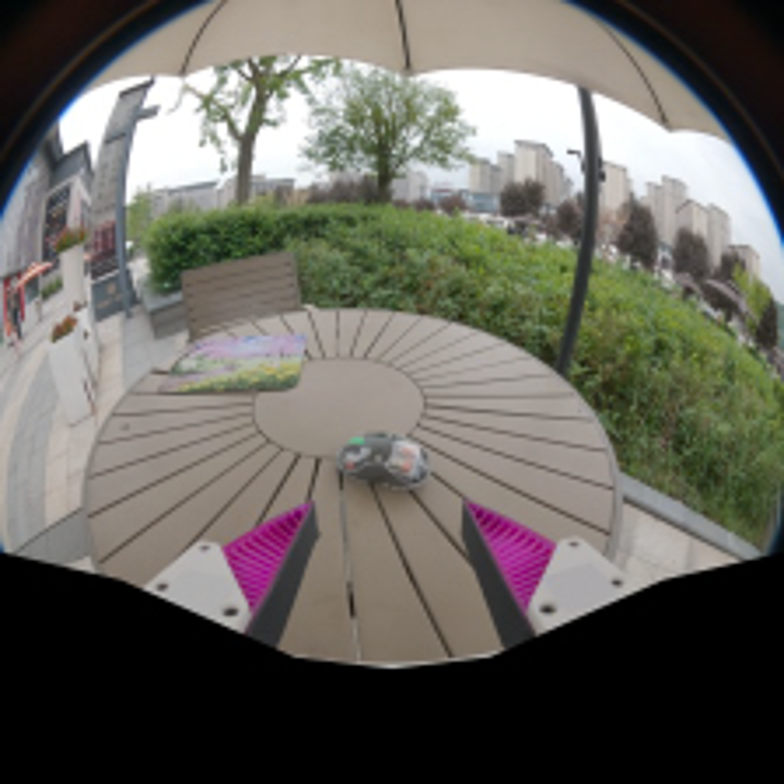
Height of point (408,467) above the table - 0.03 m.
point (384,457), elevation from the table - 0.03 m.
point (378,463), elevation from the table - 0.03 m.
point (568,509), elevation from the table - 0.00 m.
